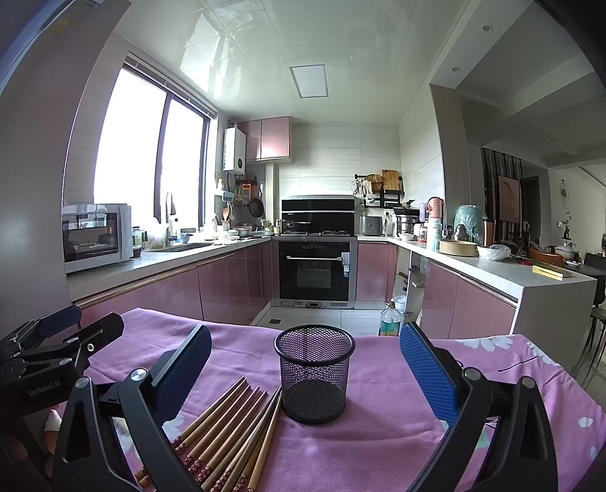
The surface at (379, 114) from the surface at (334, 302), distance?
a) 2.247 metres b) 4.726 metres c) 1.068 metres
a)
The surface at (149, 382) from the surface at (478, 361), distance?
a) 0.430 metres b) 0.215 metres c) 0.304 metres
a)
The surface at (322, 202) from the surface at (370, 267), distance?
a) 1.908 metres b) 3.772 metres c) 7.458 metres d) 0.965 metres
d)
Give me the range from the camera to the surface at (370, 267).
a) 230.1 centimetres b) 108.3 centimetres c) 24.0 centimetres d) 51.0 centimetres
a)
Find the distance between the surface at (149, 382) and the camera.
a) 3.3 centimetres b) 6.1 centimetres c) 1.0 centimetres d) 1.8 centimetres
b)
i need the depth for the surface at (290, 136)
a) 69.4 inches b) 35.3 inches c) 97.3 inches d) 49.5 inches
c)
